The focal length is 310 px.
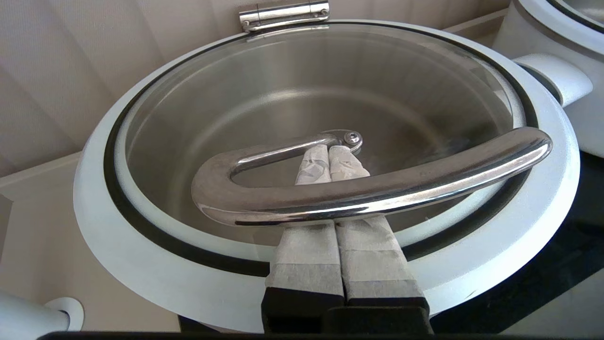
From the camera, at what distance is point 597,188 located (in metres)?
0.35

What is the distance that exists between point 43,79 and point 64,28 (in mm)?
65

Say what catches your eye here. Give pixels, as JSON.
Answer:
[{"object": "steel handle", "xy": [359, 189]}]

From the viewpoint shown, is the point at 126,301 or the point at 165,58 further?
the point at 165,58

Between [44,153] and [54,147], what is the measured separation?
0.01m

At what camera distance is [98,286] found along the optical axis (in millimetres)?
302

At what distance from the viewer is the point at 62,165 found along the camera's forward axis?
1.248 feet

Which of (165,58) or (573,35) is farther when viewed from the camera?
(165,58)

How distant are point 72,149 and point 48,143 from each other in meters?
0.03

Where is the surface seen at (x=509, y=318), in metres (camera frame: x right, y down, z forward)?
(0.191, 0.131, 0.278)

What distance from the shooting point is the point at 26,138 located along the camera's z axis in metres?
0.38

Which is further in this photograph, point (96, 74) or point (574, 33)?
point (96, 74)

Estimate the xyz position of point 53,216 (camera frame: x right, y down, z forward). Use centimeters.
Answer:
(-29.2, 4.8, 36.2)

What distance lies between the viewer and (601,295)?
0.29 metres

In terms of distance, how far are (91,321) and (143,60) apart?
295 mm

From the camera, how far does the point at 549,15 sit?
0.32 metres

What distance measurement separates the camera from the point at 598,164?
1.224 feet

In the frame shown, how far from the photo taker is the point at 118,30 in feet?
1.16
